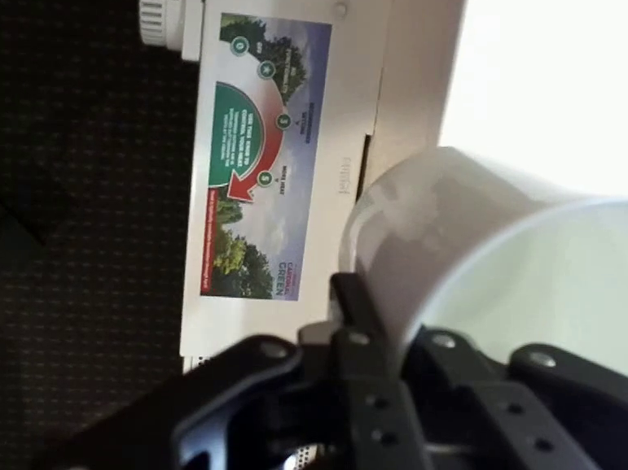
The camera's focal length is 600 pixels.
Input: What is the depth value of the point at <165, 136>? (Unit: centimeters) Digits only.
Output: 99.4
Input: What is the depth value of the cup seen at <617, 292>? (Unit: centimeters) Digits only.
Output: 18.9
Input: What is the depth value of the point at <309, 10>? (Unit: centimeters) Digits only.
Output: 40.4
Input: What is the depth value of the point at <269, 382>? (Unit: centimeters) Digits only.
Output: 11.1
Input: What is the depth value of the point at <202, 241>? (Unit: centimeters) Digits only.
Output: 43.3
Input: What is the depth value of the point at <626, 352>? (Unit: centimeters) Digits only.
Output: 18.8
